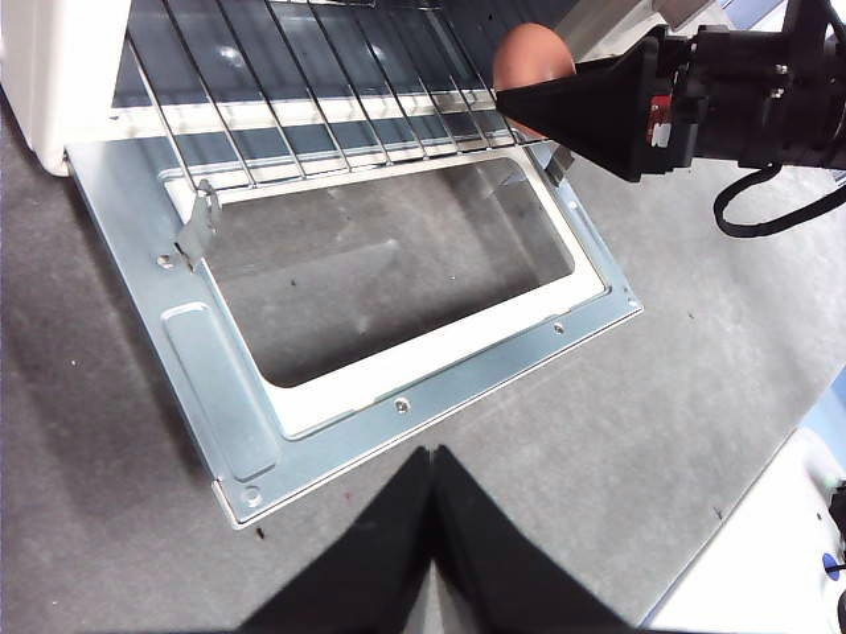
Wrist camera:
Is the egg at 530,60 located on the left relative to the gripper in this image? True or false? false
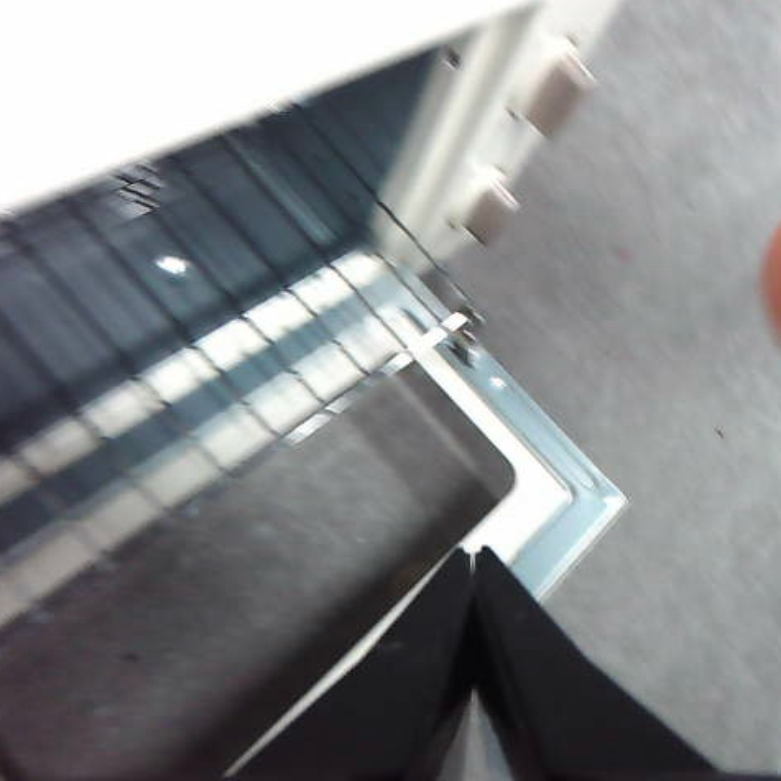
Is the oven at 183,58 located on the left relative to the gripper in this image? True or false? true
